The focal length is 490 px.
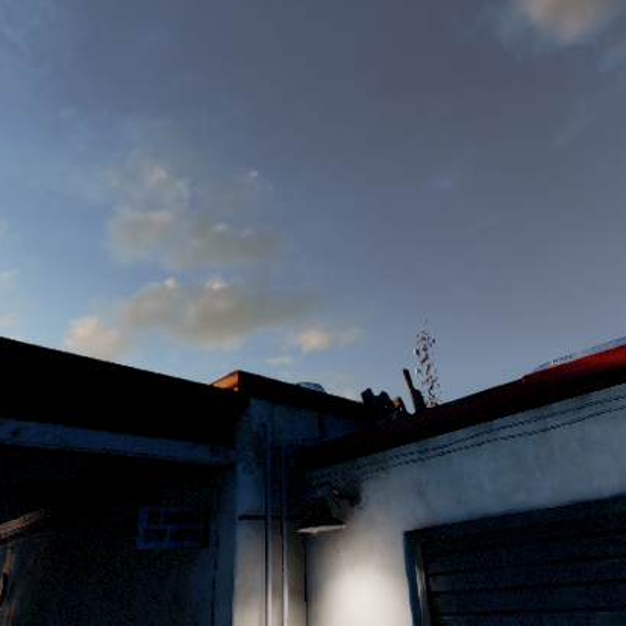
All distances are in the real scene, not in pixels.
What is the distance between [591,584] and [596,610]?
0.17 m

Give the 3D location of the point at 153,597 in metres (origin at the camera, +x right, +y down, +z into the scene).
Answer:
(-1.72, 3.19, 5.54)

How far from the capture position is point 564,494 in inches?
136

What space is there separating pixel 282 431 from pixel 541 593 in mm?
3203

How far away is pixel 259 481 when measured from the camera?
5279mm

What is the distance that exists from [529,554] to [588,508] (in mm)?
644

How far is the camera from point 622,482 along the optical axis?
3198 mm

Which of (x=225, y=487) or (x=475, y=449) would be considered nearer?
(x=475, y=449)

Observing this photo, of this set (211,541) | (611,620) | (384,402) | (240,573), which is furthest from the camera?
(384,402)

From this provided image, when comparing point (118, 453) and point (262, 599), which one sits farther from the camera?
point (262, 599)

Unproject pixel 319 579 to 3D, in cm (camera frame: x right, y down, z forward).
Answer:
(9, 283, 501)

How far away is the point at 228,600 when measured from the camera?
182 inches

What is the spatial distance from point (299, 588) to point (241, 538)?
897 millimetres

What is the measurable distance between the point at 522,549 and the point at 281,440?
114 inches

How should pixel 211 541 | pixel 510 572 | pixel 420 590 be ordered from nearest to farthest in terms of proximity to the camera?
pixel 510 572
pixel 420 590
pixel 211 541

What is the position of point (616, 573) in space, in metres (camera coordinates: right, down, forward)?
(2.22, 1.92, 3.18)

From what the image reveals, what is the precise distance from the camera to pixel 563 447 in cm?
358

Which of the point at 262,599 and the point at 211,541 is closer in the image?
the point at 262,599

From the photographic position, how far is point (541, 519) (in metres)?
3.64

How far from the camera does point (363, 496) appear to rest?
493 cm

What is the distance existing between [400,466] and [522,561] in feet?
4.58

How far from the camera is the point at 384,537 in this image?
4.58 m

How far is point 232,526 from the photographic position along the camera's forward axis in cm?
491
